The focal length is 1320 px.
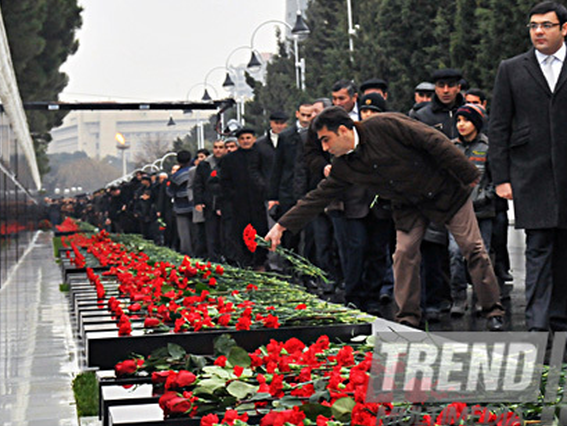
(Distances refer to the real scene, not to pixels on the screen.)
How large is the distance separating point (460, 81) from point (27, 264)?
20.2 meters

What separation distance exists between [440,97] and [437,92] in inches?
2.3

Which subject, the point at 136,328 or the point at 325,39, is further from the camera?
the point at 325,39

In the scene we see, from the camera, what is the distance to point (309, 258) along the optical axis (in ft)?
54.3

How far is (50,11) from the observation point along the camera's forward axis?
5633 cm

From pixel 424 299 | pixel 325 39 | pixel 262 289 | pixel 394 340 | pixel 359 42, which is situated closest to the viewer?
pixel 394 340

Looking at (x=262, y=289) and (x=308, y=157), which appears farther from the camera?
(x=308, y=157)

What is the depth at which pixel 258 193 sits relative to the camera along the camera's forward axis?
18.8m

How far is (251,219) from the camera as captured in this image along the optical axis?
62.2 ft

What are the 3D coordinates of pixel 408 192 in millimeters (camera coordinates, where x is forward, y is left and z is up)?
(9428, -894, 149)

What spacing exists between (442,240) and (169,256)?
4.65 m

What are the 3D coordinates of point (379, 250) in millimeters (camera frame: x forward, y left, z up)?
(11768, -855, -335)

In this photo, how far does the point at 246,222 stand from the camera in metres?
19.1

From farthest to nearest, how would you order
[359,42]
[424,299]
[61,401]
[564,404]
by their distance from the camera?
[359,42], [424,299], [61,401], [564,404]

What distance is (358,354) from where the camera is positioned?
232 inches

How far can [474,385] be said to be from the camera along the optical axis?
4603 millimetres

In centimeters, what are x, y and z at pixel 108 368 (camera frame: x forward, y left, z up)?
(697, 92, -82)

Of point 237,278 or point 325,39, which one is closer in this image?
point 237,278

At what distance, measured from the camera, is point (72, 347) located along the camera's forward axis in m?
10.5

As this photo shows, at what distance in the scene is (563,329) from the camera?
8302 millimetres

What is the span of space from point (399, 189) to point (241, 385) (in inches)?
187

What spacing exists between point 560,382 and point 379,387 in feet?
1.97

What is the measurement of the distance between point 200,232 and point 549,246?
1591 centimetres
